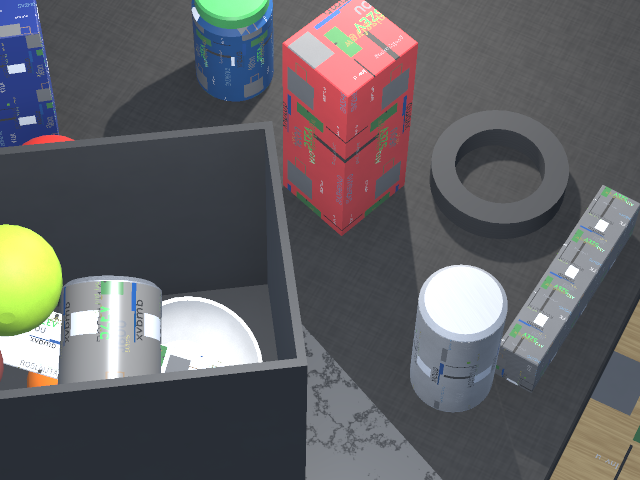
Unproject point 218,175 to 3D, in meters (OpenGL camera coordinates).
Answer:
(-0.075, 0.048, -1.321)

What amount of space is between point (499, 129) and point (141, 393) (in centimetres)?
48.0

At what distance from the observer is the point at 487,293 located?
132.3 cm

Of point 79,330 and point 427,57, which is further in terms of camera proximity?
point 427,57

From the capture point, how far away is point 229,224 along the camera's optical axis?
137.9cm

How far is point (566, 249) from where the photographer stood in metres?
1.434

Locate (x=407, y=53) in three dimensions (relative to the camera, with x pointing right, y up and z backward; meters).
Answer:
(0.066, 0.141, -1.355)

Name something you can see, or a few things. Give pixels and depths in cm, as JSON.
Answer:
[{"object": "can", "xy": [457, 337], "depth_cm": 130.5}]

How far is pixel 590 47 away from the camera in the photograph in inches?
63.12

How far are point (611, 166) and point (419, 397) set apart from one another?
0.283 meters

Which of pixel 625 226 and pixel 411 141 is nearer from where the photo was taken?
pixel 625 226

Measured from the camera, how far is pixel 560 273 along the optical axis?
4.666ft

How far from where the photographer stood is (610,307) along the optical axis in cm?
146.0

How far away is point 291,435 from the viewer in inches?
49.69

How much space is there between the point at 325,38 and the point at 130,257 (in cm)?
23.0

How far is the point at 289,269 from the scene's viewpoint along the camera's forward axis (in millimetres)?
1216

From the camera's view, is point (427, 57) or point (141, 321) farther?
point (427, 57)

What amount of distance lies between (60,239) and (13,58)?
15.4 centimetres
